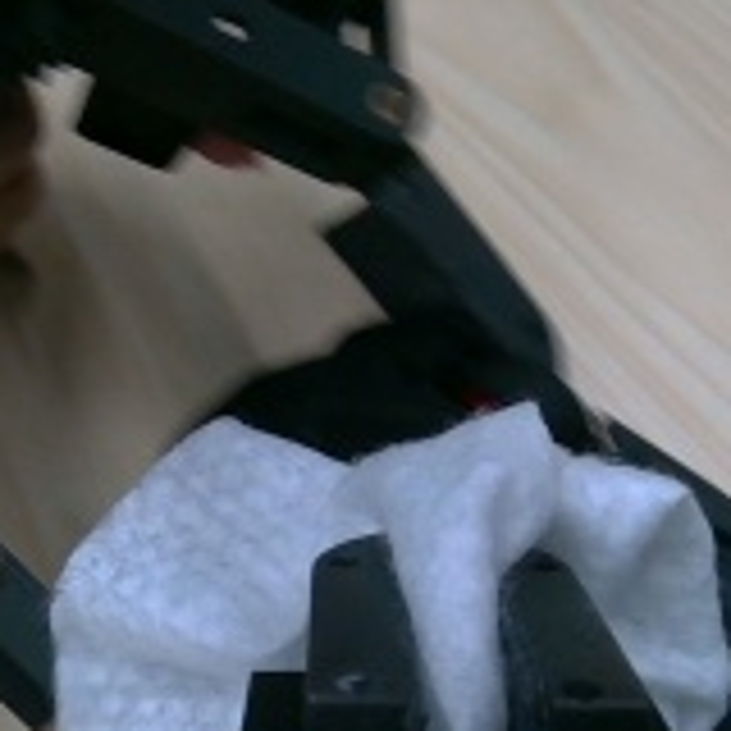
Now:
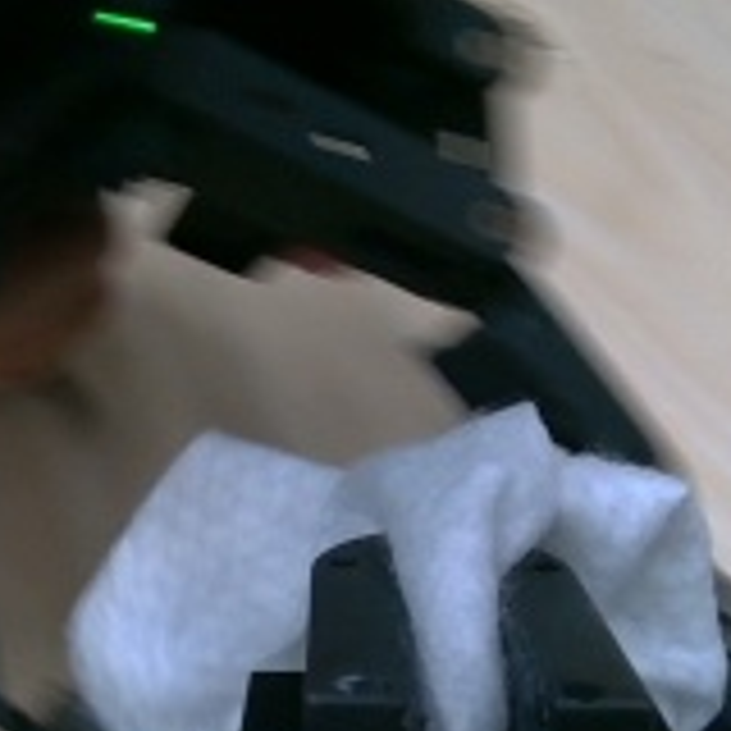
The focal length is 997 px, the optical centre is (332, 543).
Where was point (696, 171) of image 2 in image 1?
[637, 61]
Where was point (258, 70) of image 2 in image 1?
out of view
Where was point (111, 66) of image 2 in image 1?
out of view
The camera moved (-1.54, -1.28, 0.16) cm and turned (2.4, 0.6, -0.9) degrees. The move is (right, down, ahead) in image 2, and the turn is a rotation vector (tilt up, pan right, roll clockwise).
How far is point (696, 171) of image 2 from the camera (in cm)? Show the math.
Match in image 1: (637, 61)
Lens distortion: small
Corrected for the turn = (637, 61) rotated by (-2.4, -0.6, 0.9) degrees = (627, 118)
Parallax in x = 627 - 696 = -69 px
Pixels from centre = 627 - 332 = 295 px
Depth = (focal length * move right - pixels from centre * move ahead) / parallax = (997 * (-1.54) - 295 * 0.16) / (-69) = (-1535.38 - 47.2) / (-69) = -1582.58 / (-69) = 22.9 cm
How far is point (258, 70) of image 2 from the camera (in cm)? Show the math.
Match in image 1: out of view, so can't triangulate
Depth ~ 11.3 cm
